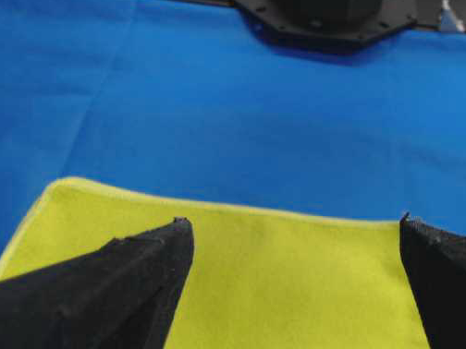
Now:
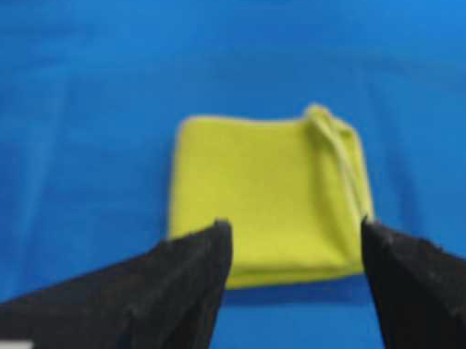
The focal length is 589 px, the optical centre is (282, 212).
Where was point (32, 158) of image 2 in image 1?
[26, 200]
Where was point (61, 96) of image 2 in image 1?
[70, 135]
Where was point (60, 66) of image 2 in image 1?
[75, 101]
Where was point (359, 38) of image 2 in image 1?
[396, 125]
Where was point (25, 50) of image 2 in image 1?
[40, 78]
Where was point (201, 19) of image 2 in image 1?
[232, 77]
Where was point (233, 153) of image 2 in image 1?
[250, 234]
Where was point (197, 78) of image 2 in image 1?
[220, 141]
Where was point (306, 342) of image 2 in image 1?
out of view
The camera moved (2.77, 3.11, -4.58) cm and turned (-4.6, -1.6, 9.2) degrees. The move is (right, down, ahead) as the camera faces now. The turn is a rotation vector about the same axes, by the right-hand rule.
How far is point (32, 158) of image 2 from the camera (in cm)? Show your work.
In image 1: (26, 200)
Lens distortion: small
With the camera's turn undone = (26, 200) rotated by (4.6, 1.6, -9.2) degrees = (42, 193)
Disparity in y = 193 − 158 = 35 px
Pixels from centre = 193 − 212 = -19 px
Depth = (focal length × move down − pixels from centre × move ahead) ÷ disparity = (589 × 3.11 − (-19) × (-4.58)) ÷ 35 = (1831.79 − 87.02) ÷ 35 = 1744.77 ÷ 35 = 49.9 cm
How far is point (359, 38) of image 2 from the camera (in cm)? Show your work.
In image 1: (396, 125)
Lens distortion: small
With the camera's turn undone = (396, 125) rotated by (4.6, 1.6, -9.2) degrees = (396, 57)
Disparity in x = 396 − 359 = 37 px
Pixels from centre = 396 − 282 = 114 px
Depth = (focal length × move right − pixels from centre × move ahead) ÷ disparity = (589 × 2.77 − 114 × (-4.58)) ÷ 37 = (1631.53 − (-522.12)) ÷ 37 = 2153.65 ÷ 37 = 58.2 cm
